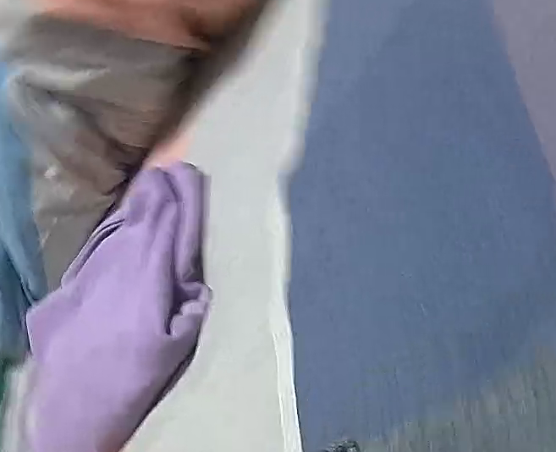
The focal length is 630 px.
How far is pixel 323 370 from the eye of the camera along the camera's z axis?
264 mm

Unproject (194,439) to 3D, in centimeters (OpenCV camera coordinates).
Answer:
(-4.8, 11.7, 33.5)

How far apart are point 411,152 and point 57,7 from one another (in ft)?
1.128

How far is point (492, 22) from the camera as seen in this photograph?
0.849ft

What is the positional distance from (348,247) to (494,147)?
0.083m

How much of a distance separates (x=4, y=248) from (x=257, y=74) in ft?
1.306

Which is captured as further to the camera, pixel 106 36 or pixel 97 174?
pixel 97 174

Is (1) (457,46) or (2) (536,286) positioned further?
(1) (457,46)

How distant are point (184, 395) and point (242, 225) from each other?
0.353 ft

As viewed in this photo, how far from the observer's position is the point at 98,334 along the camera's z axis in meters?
0.428

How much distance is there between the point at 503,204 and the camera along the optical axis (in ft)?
0.703

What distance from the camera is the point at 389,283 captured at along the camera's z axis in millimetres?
250

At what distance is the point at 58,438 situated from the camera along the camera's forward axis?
17.66 inches

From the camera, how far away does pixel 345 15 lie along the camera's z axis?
384 mm

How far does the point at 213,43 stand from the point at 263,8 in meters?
0.080

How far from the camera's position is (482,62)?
0.831 feet

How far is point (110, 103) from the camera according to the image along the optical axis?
22.61 inches

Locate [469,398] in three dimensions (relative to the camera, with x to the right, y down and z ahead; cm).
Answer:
(6.2, 5.4, 19.2)

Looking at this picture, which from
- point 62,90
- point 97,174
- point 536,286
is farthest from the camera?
point 97,174

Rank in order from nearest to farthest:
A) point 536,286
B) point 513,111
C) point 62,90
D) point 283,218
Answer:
point 536,286, point 513,111, point 283,218, point 62,90

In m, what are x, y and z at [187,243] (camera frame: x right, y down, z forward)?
(-0.059, 0.010, 0.412)

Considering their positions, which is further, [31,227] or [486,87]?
[31,227]

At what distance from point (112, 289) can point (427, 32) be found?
0.278m
